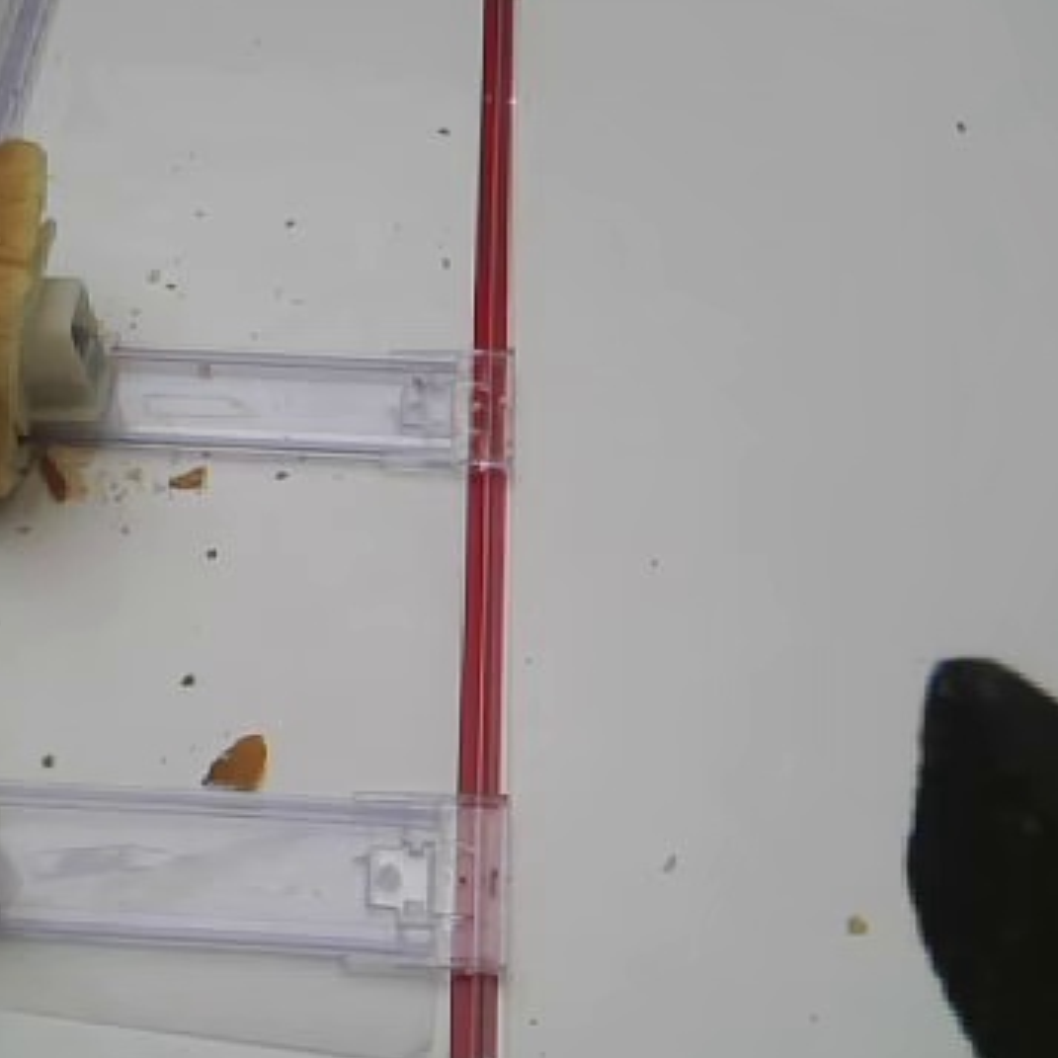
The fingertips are 222mm off the tabletop.
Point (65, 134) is 0mm above the tabletop.
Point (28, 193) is 79mm above the tabletop.
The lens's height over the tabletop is 337mm.
